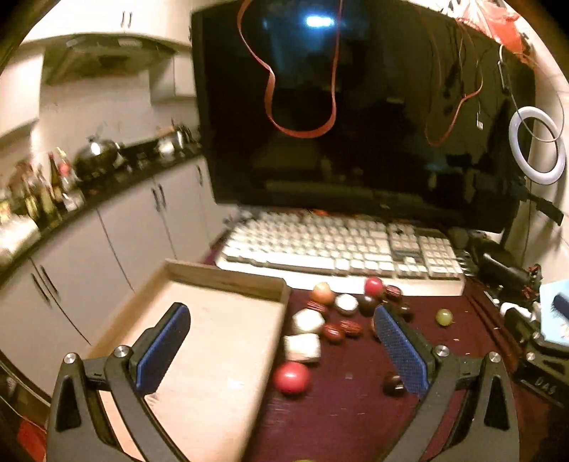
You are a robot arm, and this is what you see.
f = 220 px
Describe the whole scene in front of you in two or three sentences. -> A dark red surface holds a scatter of small round and blocky items next to an open, shallow box with a pale inside. Behind them are a light-coloured keyboard and a big dark screen with a reddish cord hanging over it. A kitchen counter with white cabinets runs along the left, and black and blue gripper parts show at the lower edges.
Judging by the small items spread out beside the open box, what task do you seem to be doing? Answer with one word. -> Sorting
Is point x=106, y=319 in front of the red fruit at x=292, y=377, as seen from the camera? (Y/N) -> N.
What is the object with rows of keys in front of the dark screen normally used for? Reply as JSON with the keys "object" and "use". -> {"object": "keyboard", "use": "typing text and commands into a computer"}
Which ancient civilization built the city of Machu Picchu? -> Machu Picchu was built by the Inca civilization in the 15th century.
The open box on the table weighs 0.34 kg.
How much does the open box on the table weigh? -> The open box weighs 0.34 kg.
